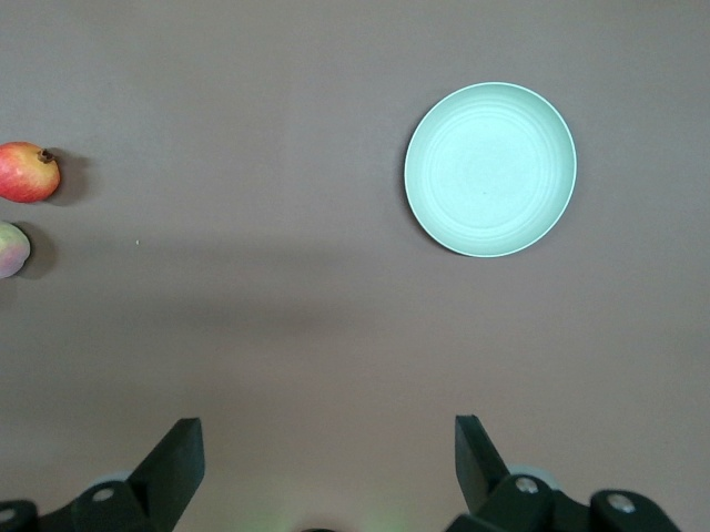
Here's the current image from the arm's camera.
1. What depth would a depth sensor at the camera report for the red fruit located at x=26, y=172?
21.2 inches.
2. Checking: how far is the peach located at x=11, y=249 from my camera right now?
22.0 inches.
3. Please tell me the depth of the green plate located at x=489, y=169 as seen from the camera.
22.7 inches.
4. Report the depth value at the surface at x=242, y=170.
23.2 inches.
